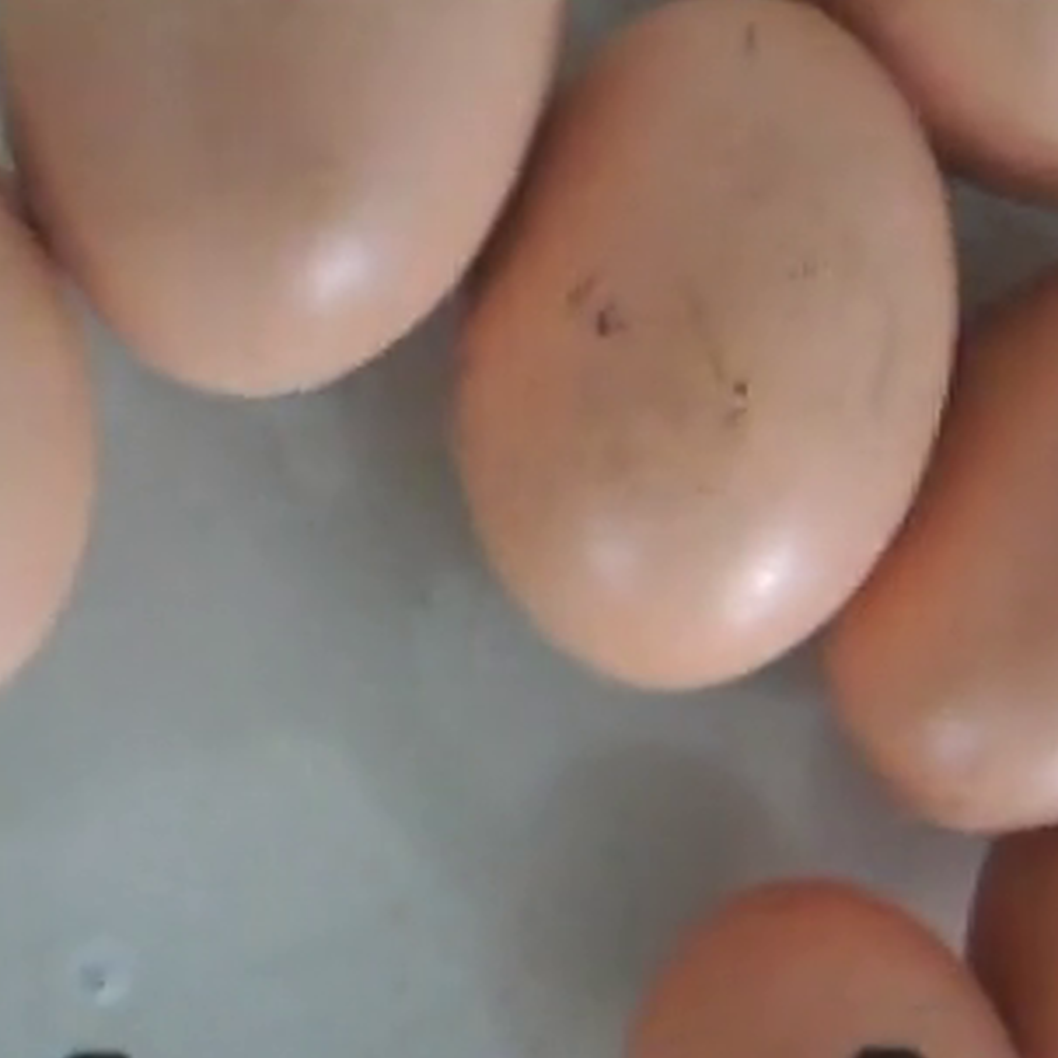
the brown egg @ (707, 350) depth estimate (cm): 13.4
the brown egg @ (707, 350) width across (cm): 3.9
